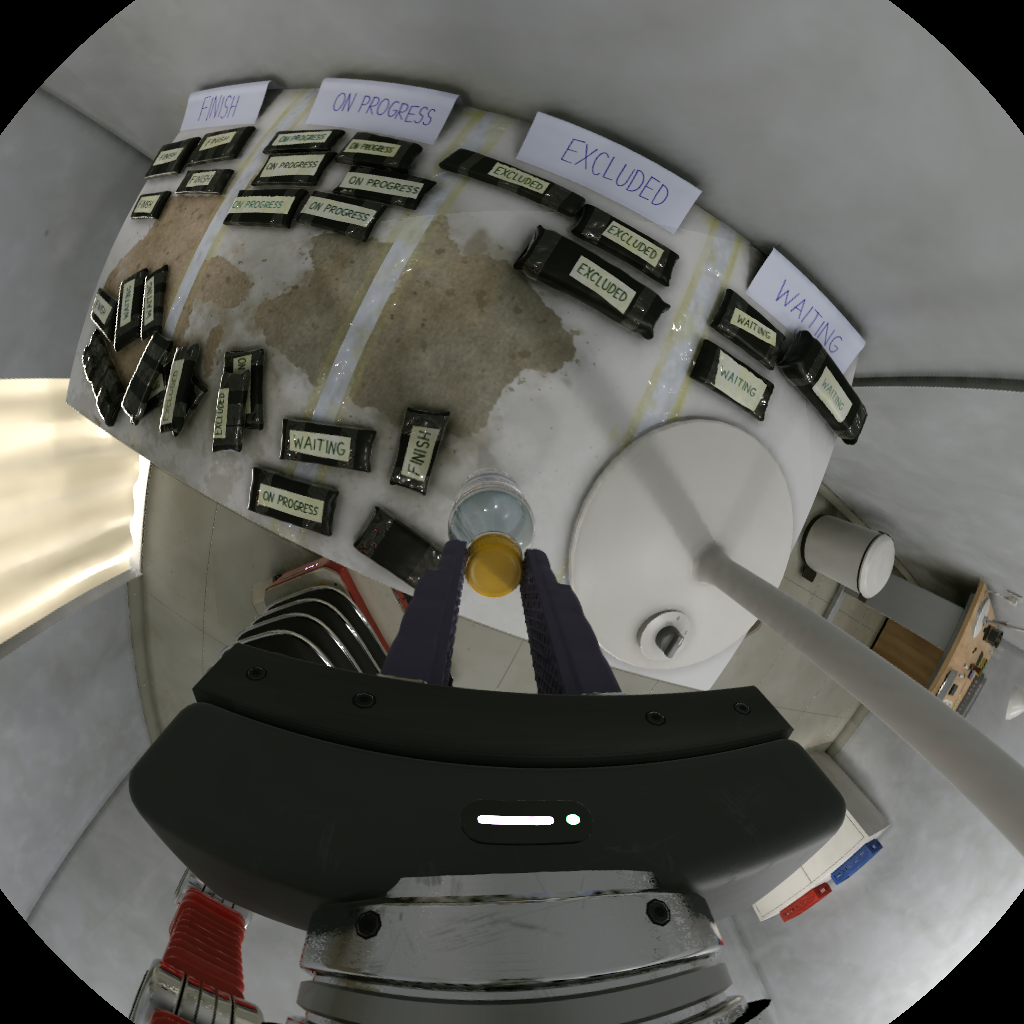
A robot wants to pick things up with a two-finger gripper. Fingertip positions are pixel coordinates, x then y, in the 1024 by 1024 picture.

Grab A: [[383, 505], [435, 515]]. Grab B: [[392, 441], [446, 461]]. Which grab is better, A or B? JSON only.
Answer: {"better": "B", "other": "misses"}

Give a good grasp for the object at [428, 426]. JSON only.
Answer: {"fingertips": [[391, 439], [448, 457]]}

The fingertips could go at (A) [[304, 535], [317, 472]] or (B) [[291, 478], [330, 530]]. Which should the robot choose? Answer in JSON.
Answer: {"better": "A", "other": "too_narrow"}

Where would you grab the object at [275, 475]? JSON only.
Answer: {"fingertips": [[289, 529], [298, 468]]}

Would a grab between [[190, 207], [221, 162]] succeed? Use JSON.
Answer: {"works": false, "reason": "blocked"}

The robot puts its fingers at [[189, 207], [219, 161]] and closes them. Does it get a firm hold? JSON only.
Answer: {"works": false, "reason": "blocked"}

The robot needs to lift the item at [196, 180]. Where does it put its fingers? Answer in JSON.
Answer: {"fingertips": [[194, 200], [215, 167]]}

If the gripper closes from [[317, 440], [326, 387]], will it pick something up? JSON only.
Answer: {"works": false, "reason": "finger_hits_object"}

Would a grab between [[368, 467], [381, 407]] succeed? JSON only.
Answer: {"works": false, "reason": "finger_hits_object"}

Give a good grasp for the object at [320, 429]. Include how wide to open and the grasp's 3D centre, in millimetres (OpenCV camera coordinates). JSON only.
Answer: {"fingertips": [[324, 473], [332, 413]], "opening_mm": 65, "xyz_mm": [-198, -73, 376]}

